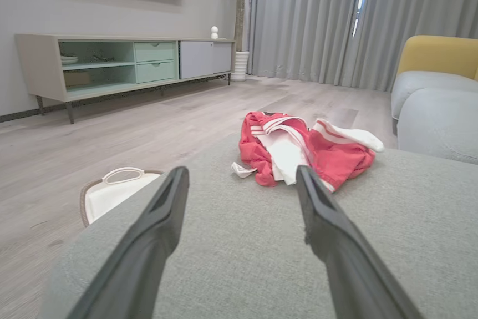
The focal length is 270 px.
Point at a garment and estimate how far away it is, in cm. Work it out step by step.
Location: (281, 145)
Opposite edges: (239, 144), (371, 164)
Span in the image = sqrt((371 - 239)**2 + (164 - 144)**2) = 134 px
Actual span ~ 18.4 cm
Depth = focal length * actual span / span in the image = 270 * 18.4 / 134 = 37.1 cm
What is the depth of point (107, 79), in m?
2.069
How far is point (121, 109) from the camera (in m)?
2.025
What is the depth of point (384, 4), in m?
3.160
